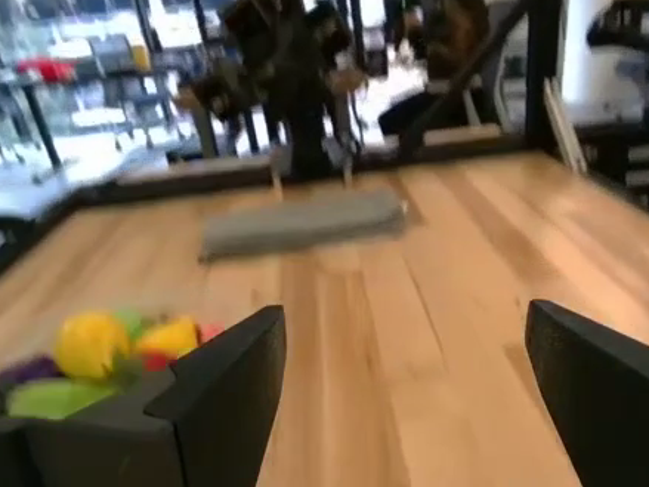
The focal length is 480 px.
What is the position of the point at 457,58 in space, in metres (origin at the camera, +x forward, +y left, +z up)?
(2.051, -0.585, 0.811)

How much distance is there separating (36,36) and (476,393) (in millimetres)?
4435

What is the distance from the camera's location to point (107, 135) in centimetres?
392.2

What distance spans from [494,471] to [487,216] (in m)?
0.34

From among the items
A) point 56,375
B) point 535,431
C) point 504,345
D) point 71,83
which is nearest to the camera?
point 535,431

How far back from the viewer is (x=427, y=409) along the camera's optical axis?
0.985 ft

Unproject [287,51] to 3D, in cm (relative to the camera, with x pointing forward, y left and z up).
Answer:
(49.9, 3.7, 20.0)

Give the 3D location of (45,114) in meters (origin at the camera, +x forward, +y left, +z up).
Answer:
(3.869, 2.170, 1.005)

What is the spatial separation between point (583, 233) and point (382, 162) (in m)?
0.34

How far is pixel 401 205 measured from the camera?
61.0 centimetres

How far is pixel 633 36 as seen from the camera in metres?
0.74

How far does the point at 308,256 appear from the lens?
1.688 ft

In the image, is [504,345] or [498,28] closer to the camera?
[504,345]

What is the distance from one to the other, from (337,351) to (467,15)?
6.668 ft

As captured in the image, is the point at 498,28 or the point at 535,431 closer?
the point at 535,431

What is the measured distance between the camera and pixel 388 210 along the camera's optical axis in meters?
0.56

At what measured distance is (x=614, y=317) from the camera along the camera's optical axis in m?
0.35

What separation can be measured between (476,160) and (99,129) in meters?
3.83

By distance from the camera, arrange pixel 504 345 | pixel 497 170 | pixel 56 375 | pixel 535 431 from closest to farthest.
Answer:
pixel 535 431 → pixel 56 375 → pixel 504 345 → pixel 497 170

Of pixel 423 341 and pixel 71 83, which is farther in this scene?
pixel 71 83

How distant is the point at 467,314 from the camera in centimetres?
38.2

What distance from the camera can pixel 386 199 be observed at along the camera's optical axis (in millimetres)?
594

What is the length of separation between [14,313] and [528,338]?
1.710ft
